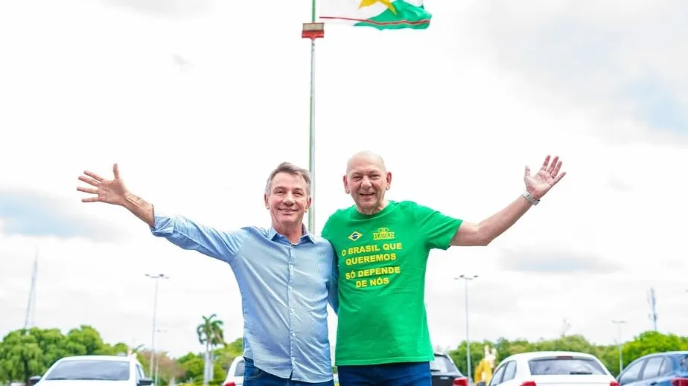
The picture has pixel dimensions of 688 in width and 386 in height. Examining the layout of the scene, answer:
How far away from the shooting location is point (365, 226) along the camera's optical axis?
4.29 metres

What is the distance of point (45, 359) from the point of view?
70812mm

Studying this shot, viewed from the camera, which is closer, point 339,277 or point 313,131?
point 339,277

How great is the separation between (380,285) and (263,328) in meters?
0.66

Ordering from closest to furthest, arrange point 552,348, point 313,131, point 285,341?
point 285,341 < point 313,131 < point 552,348

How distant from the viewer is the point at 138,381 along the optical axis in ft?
45.2

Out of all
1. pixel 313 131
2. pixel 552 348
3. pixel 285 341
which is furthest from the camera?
pixel 552 348

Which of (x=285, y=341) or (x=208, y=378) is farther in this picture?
(x=208, y=378)

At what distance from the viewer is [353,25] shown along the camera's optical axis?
13195 millimetres

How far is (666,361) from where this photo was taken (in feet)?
45.5

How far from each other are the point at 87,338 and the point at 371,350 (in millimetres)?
77894

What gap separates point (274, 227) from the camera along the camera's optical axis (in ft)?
14.1

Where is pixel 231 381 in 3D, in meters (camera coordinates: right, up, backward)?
(-1.84, -3.09, -12.42)

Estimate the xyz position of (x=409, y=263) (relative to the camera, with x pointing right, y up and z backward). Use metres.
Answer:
(0.36, -0.39, -4.15)

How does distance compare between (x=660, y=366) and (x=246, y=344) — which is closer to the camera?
(x=246, y=344)

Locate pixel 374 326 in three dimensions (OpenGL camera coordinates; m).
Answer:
(0.16, -0.70, -4.00)

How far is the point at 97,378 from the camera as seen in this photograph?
13430mm

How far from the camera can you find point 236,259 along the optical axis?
164 inches

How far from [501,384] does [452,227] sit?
10.1 meters

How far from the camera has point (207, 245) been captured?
413 centimetres

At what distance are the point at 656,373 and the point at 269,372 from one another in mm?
12147

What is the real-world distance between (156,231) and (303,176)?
87 cm

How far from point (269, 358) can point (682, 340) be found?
6643cm
